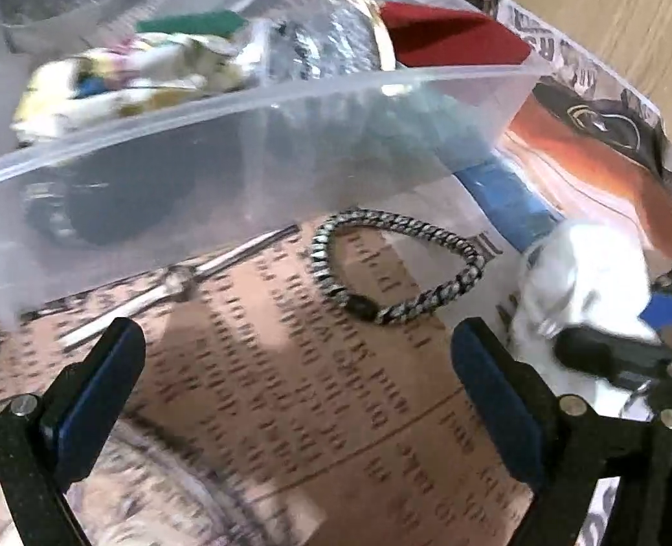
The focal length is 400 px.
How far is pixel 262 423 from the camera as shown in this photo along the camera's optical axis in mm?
121

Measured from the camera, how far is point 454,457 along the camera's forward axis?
12.4cm

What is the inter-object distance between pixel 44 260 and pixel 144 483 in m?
0.076

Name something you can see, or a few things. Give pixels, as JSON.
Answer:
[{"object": "braided bracelet", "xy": [396, 267]}, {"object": "clear plastic bin", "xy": [168, 183]}]

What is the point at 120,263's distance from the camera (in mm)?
123

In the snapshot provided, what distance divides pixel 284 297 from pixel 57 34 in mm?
210

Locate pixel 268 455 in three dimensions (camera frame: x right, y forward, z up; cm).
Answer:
(-2.0, 11.6, -5.9)

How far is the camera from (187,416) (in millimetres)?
117

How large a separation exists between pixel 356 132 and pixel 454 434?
0.359ft

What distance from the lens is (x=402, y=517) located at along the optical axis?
4.34 inches

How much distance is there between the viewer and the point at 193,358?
0.421 ft

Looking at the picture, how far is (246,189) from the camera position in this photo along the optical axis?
123mm

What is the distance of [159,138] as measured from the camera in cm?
8.3

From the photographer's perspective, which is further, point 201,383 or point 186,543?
point 201,383

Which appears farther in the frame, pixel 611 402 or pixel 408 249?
pixel 408 249

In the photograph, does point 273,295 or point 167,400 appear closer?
point 167,400

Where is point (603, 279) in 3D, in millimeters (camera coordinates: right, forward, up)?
(99, 124, -6)

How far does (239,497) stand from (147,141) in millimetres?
105
